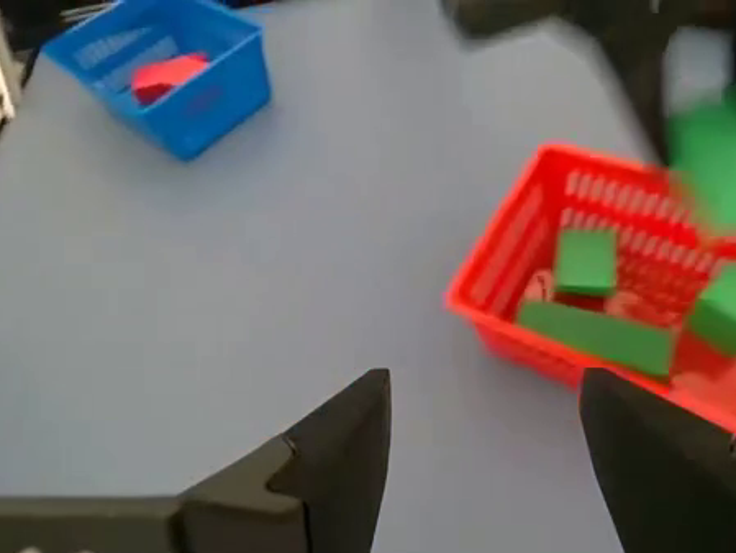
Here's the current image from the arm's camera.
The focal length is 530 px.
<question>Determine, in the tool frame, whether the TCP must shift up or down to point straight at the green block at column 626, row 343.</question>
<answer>down</answer>
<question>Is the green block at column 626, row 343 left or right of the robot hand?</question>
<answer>right</answer>
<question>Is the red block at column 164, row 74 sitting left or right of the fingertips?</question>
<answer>left</answer>
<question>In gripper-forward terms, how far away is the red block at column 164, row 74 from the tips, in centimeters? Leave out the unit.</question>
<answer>36.1</answer>
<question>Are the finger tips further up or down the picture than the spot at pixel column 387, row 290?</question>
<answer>down</answer>
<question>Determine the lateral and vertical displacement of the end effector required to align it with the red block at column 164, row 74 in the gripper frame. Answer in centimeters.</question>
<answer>left by 22.7; up by 7.5</answer>
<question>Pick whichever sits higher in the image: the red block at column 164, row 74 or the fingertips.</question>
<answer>the red block at column 164, row 74</answer>
